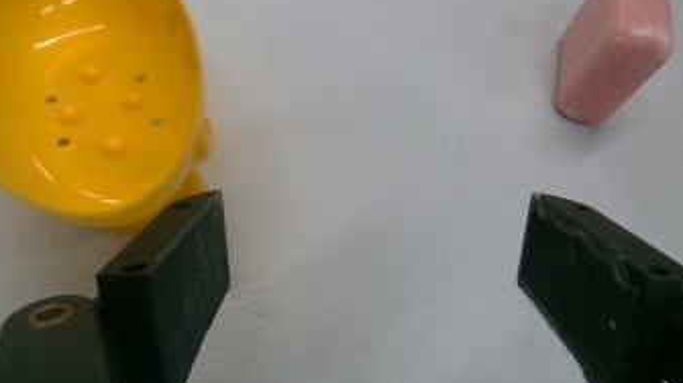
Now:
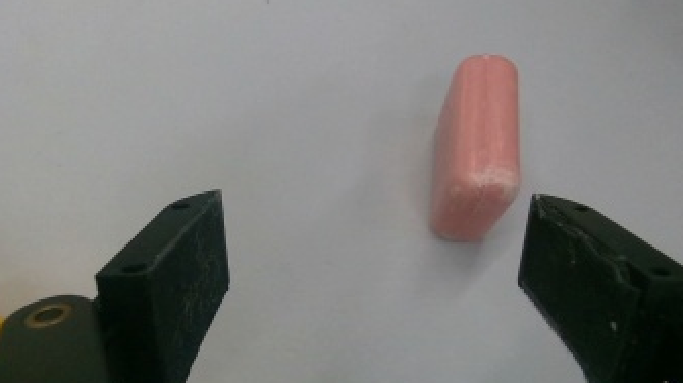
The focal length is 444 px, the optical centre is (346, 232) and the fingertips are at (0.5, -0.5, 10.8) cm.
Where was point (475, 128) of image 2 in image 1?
out of view
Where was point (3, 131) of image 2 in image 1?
out of view
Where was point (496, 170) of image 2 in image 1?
[656, 27]
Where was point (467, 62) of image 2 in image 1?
out of view
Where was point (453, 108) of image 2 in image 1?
out of view
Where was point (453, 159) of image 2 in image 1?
[609, 21]
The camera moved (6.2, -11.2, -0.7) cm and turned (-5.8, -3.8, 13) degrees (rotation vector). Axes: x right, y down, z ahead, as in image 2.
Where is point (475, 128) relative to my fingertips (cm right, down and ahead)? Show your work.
Same point in image 1: out of view, so can't triangulate
Depth by eye ≈ 18.8 cm
Right of the camera = (x - centre x) * depth / focal length = (475 - 346) * 18.8 / 444 = 5.5 cm
Down from the camera = (y - centre y) * depth / focal length = (128 - 232) * 18.8 / 444 = -4.4 cm
Offset = (right, down, depth) - fingertips = (5.5, -4.4, 18.8) - (0.5, -0.5, 10.8) = (5.0, -3.9, 8.0) cm
Is that point where the fingertips would close? no
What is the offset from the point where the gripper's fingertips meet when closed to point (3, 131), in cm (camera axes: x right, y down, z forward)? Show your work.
Same point in image 1: out of view, so can't triangulate
Depth by eye ≈ 24.9 cm
Right of the camera ≈ -19.5 cm
Down from the camera ≈ -5.8 cm
Offset = (right, down, depth) - fingertips = (-19.5, -5.8, 24.9) - (0.5, -0.5, 10.8) = (-20.0, -5.3, 14.1) cm
Is that point where the fingertips would close? no
